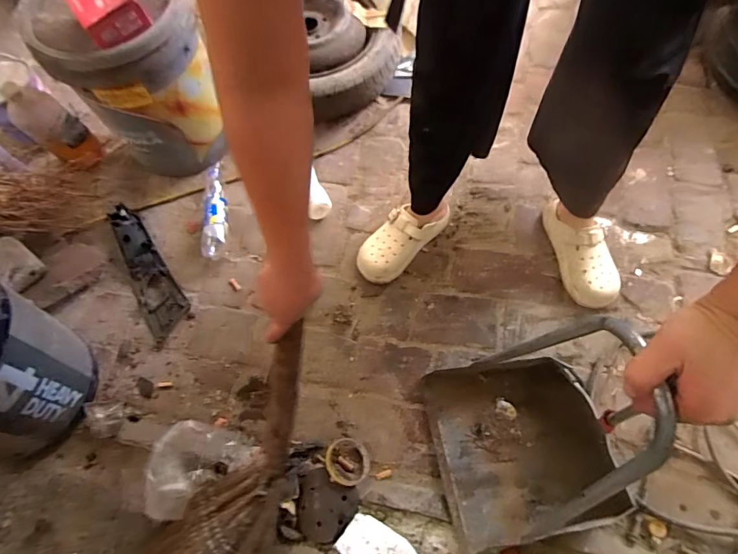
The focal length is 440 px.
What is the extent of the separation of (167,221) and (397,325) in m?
0.594

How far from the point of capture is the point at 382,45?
1.097 m

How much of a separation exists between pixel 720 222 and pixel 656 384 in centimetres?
90.0

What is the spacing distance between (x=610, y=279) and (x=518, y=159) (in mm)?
384

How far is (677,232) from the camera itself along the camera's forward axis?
982 millimetres

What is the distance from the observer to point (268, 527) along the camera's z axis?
715 millimetres

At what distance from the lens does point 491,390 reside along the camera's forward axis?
0.838m

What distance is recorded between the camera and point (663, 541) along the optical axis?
28.50 inches

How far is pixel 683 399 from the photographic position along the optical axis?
315 mm

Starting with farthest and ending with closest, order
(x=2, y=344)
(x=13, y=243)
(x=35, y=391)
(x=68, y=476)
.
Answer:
(x=13, y=243), (x=68, y=476), (x=35, y=391), (x=2, y=344)

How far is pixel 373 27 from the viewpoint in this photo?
3.788ft

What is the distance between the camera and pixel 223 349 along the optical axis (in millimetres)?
903

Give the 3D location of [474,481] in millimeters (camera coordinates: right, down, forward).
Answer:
(187, 361, 774)

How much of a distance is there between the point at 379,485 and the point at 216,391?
0.359m

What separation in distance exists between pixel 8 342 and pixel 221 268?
0.410 meters

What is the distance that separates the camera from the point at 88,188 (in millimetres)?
1024

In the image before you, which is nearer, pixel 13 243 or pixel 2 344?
pixel 2 344

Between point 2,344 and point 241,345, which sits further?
point 241,345

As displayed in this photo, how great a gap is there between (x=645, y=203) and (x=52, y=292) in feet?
4.283

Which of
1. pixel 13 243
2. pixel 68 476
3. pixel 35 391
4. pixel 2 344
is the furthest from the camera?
pixel 13 243

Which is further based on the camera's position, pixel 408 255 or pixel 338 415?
pixel 408 255

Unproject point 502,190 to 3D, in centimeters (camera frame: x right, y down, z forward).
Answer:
(31.4, -20.4, 103.5)

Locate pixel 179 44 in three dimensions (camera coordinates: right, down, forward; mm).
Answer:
(-363, -446, 840)
